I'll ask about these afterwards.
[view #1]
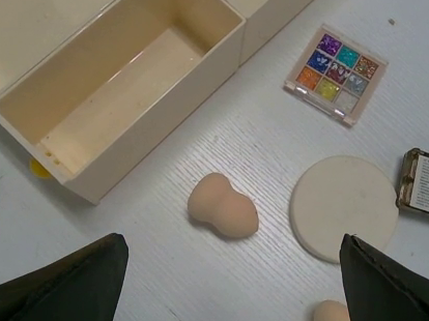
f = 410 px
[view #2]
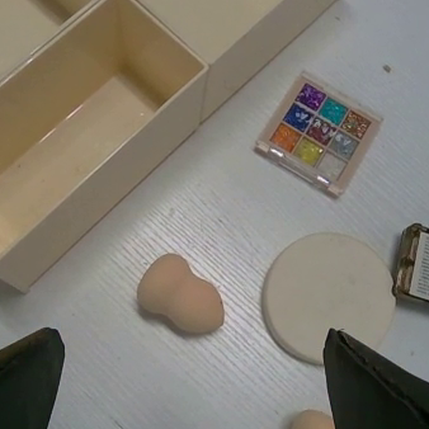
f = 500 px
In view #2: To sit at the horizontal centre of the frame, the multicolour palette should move left.
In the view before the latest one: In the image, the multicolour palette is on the right.
